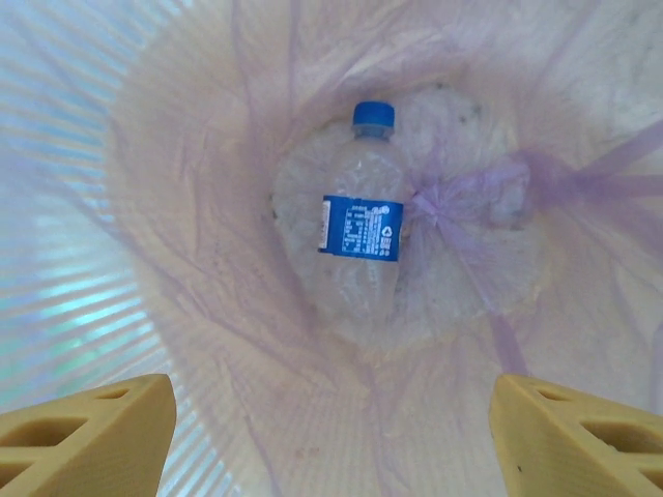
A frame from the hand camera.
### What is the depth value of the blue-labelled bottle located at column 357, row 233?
28.5 centimeters.

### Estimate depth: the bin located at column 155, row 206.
17.6 centimeters.

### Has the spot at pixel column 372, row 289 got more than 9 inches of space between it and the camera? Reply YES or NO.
YES.

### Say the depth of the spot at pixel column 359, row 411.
24.7 centimeters.

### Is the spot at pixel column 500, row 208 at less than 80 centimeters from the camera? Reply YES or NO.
YES.

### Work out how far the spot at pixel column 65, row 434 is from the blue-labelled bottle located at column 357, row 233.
22.7 centimeters.

